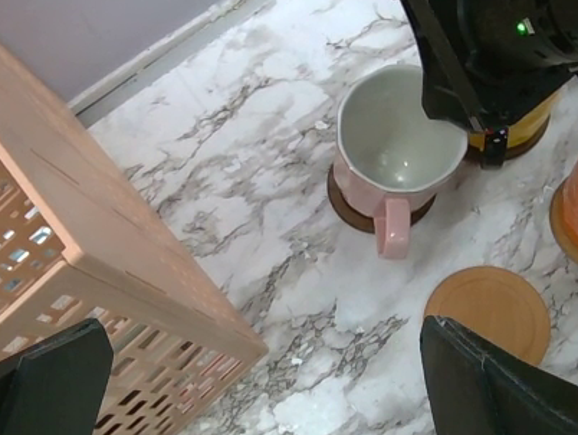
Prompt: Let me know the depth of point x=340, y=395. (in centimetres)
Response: 42.1

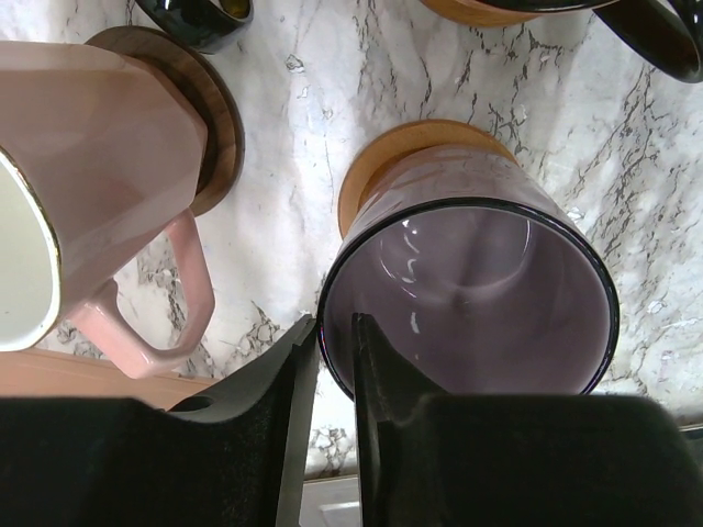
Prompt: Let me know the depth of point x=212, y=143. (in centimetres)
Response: 20.1

